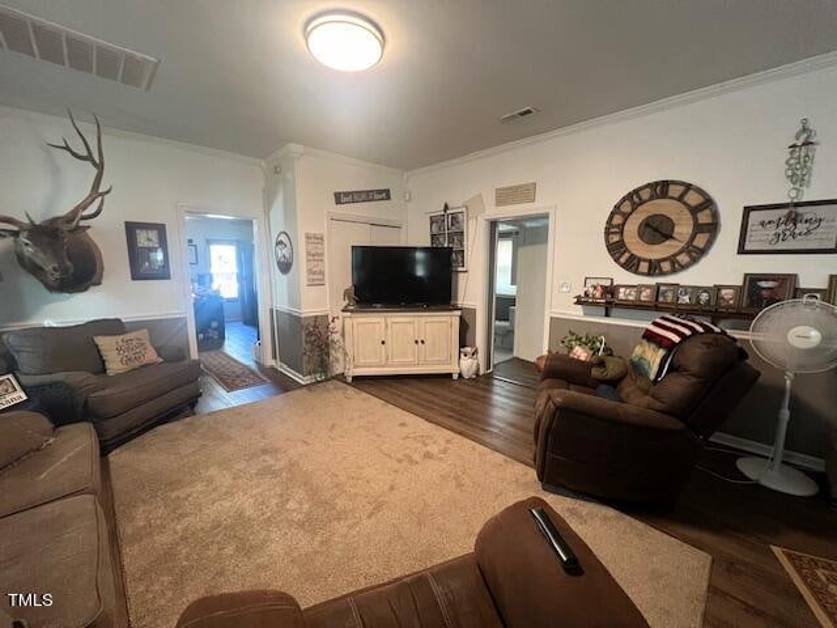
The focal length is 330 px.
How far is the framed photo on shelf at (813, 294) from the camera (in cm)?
225.0
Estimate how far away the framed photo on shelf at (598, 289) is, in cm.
312.5
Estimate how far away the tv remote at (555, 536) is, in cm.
88.5
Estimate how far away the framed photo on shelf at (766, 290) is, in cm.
239.1
